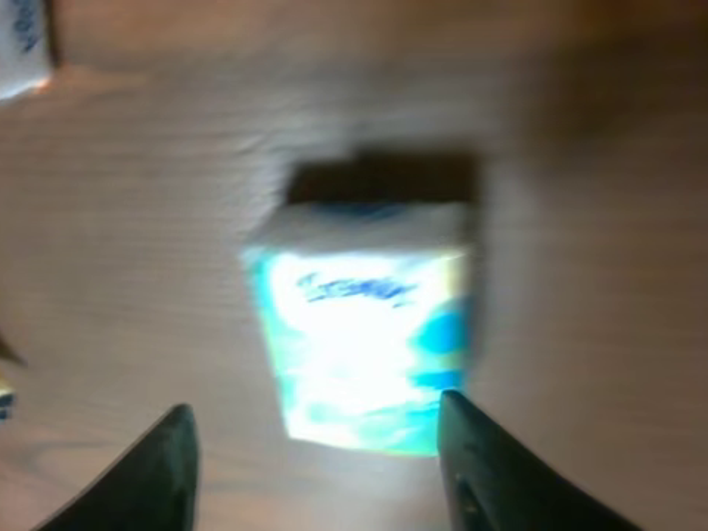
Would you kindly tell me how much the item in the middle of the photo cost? I'm sorry, but the photo doesn't show what it cost.
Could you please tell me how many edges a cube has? Twelve edges.
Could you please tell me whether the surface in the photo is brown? Yes, it is.
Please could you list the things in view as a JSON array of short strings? ["box with a teal, white and blue front", "two dark gripper fingers", "brown wood-like surface", "partly visible pale object with dark markings at the top left", "partly visible small object at the left edge"]
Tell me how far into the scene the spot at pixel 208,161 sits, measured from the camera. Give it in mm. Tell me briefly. The camera is 131 millimeters from the spot at pixel 208,161.
